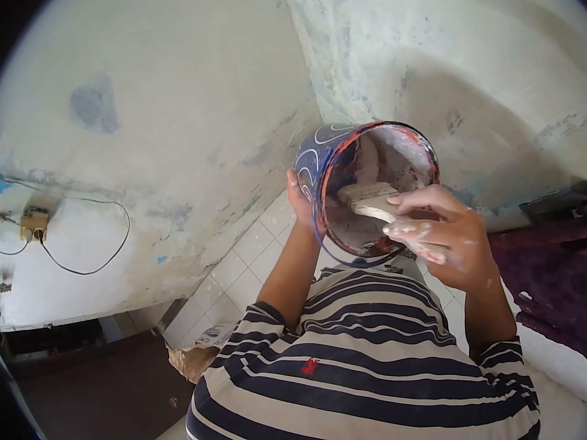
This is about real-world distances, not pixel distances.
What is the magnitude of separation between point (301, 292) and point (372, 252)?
0.656 ft

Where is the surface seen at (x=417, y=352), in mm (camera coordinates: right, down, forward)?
(139, 153, 196)

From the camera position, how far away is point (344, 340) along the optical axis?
0.826 feet

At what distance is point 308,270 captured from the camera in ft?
1.36

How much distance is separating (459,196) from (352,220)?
1.820 ft

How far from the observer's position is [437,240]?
0.524ft

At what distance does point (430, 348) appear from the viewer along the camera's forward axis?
19.9 centimetres

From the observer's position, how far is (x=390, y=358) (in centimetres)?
19.8

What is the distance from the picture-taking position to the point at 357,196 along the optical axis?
0.27m

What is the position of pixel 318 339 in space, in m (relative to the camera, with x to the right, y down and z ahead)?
(0.030, 0.154, 0.261)

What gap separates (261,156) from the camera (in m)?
1.11

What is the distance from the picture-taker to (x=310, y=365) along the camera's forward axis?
0.21 meters

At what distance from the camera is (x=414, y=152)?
254mm

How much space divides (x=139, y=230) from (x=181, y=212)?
226 mm

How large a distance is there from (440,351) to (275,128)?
1.03 meters

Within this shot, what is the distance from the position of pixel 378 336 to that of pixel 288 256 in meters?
0.21

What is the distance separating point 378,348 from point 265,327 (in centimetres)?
19.4

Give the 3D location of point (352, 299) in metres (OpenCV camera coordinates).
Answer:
(0.101, 0.138, 0.364)
